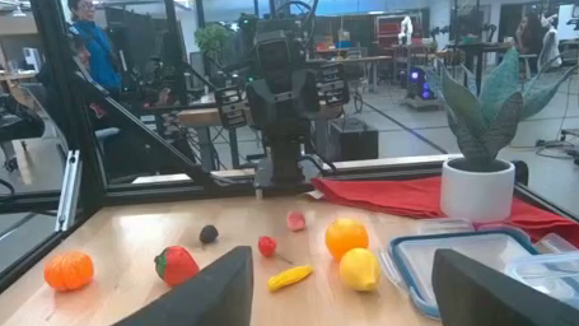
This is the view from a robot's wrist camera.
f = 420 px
What is the depth gap between the gripper fingertips and the yellow lemon at pixel (360,262), along the approach direction only?
0.291 metres in the pointing direction.
how far is the yellow lemon at pixel (360,262) off the gripper centerline, left or right?
Best guess: 0.048 metres to the right.
